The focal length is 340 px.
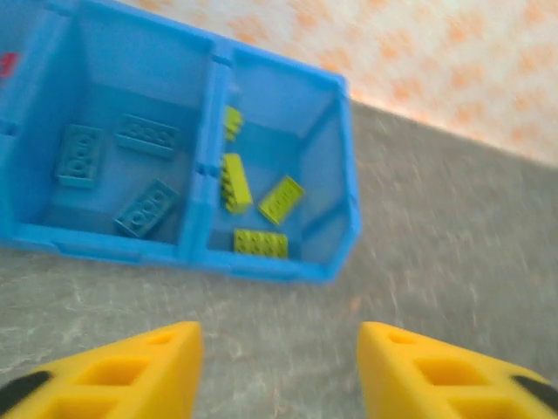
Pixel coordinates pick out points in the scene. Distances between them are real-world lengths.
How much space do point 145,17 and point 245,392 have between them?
1.275 ft

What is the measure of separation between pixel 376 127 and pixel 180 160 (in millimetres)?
338

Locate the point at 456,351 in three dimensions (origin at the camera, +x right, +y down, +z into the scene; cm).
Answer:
(3.9, 3.0, 7.2)

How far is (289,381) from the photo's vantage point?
36.0cm

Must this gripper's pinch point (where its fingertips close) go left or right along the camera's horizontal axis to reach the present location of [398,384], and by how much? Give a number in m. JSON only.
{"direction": "right", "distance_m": 0.023}

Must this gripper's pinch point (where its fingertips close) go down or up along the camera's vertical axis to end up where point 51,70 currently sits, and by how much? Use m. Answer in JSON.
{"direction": "up", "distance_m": 0.155}

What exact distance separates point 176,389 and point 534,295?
654mm

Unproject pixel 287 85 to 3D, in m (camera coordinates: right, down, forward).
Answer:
(0.015, -0.152, 0.417)

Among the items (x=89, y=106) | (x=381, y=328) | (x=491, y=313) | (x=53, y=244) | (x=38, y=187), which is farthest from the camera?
(x=491, y=313)

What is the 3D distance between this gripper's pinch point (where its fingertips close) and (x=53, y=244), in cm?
26.7

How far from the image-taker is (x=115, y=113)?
1.340 feet

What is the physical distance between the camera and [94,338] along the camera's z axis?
313 mm

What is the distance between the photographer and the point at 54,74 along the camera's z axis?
299 mm

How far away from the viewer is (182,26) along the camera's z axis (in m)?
0.356

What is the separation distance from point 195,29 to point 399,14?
0.965 feet

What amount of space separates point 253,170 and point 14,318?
0.948 feet

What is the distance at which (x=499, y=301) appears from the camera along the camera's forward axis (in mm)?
515

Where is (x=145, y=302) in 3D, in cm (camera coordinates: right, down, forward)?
(-12.9, 9.2, 34.1)

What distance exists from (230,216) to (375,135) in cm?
30.1

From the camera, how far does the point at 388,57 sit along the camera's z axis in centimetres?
53.6

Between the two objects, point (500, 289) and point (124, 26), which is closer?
point (124, 26)

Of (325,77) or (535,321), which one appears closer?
(325,77)

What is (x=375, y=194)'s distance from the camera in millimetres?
513

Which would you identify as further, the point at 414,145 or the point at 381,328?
the point at 414,145

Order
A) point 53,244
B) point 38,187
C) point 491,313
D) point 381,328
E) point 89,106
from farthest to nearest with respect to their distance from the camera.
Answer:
point 491,313
point 89,106
point 38,187
point 53,244
point 381,328

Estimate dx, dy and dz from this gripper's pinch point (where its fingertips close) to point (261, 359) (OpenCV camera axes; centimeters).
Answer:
(-1.5, 12.1, 26.5)

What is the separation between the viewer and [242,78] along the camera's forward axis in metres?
0.407
